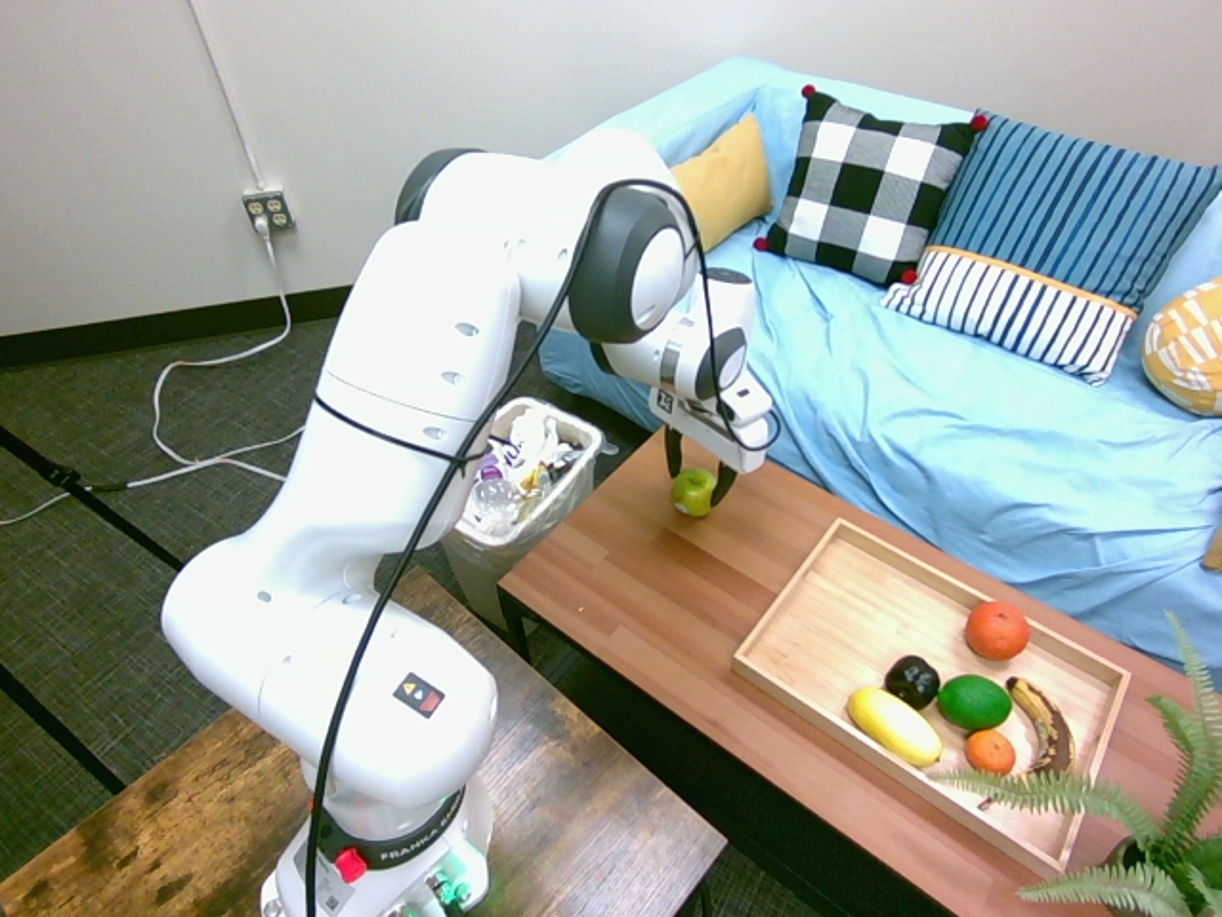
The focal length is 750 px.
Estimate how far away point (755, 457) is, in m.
1.001
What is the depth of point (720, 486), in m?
1.072
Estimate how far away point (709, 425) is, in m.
1.034
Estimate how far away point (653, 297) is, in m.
0.498
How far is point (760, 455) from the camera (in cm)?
100.8
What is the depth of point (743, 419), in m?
0.963
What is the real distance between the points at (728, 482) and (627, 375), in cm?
25.2
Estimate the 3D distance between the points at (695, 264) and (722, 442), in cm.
39.0
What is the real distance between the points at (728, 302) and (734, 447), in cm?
20.6
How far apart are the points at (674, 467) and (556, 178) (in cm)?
68.7
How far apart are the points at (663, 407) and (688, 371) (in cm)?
23.4
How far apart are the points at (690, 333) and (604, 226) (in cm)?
40.6
